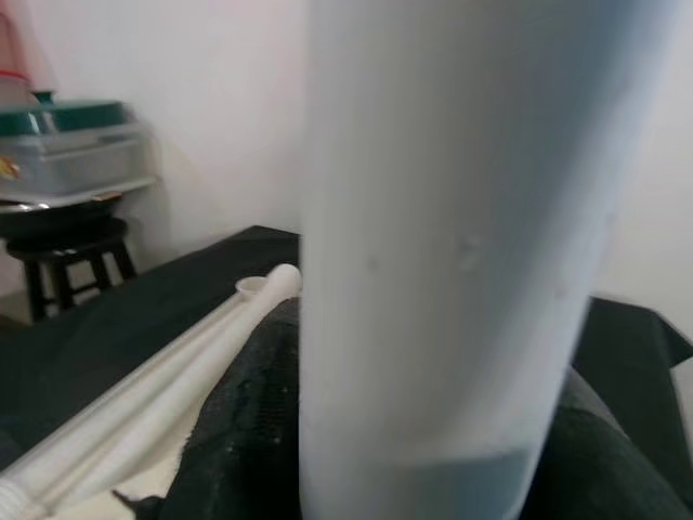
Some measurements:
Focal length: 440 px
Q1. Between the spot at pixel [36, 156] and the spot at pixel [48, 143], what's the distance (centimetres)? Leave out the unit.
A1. 3.6

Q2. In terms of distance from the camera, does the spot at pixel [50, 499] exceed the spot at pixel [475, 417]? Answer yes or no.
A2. yes

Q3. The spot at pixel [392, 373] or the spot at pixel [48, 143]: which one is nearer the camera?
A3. spot at pixel [392, 373]

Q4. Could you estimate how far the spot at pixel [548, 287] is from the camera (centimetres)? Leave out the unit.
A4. 6.1

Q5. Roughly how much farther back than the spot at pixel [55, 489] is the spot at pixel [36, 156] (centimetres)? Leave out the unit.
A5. 43.8

